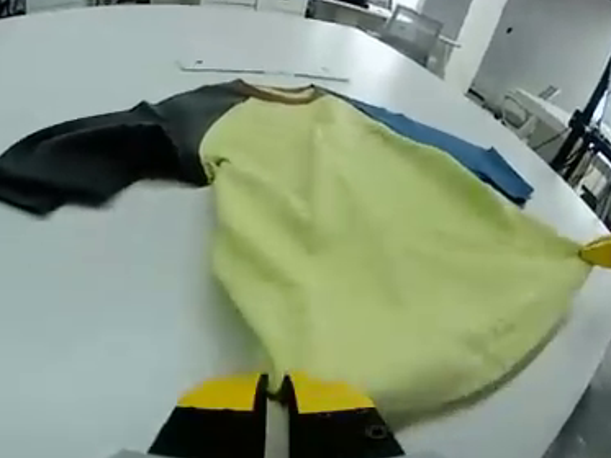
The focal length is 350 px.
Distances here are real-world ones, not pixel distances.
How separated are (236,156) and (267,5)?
7.655 ft

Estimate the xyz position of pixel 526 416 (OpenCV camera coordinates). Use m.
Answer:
(0.163, 0.132, 0.184)

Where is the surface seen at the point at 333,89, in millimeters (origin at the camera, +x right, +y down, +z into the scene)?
(46, -217, 507)

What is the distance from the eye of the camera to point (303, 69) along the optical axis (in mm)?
546

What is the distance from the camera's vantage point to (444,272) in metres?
0.253

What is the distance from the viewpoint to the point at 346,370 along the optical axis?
166mm

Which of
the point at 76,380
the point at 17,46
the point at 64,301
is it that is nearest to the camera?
the point at 76,380

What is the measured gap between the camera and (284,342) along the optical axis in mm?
171

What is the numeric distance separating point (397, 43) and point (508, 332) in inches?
116.83

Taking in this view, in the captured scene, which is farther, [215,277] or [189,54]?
[189,54]

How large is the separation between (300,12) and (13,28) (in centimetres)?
215.1

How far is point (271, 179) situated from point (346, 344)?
0.480ft

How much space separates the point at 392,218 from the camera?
0.287 metres

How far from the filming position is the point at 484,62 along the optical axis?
4251 millimetres

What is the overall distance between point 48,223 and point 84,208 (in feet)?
0.096

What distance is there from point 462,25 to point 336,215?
4.389m

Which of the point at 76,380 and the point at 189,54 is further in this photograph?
the point at 189,54

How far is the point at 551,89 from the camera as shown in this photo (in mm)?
2419

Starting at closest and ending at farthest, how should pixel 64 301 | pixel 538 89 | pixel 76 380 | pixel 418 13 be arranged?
pixel 76 380 → pixel 64 301 → pixel 418 13 → pixel 538 89

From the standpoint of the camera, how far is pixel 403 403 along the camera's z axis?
0.165 metres

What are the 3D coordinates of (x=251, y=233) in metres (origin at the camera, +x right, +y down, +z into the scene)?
(-0.035, 0.003, 0.222)

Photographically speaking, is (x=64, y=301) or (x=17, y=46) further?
(x=17, y=46)

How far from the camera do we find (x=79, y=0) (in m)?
1.400
